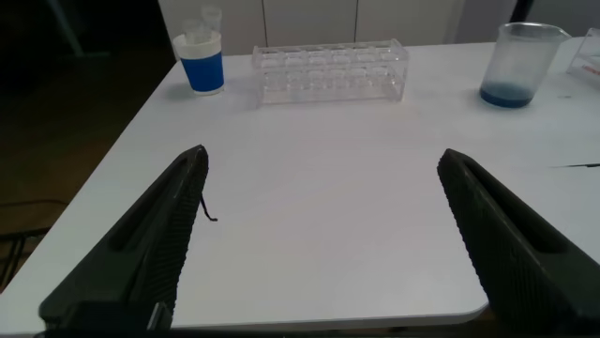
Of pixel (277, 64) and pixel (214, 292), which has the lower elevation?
Pixel (214, 292)
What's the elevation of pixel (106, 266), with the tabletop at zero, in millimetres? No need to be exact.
Roughly 189 millimeters
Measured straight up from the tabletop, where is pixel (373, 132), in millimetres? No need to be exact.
Roughly 0 millimeters
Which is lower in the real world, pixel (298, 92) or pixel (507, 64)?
Pixel (298, 92)
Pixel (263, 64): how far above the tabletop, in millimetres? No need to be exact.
Roughly 61 millimeters
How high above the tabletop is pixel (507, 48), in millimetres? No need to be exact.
Roughly 87 millimeters
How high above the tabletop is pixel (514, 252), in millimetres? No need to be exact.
Roughly 181 millimeters
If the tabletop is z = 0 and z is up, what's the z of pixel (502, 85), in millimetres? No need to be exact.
Roughly 34 millimeters
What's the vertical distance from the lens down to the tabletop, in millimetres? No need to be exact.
Roughly 248 millimeters
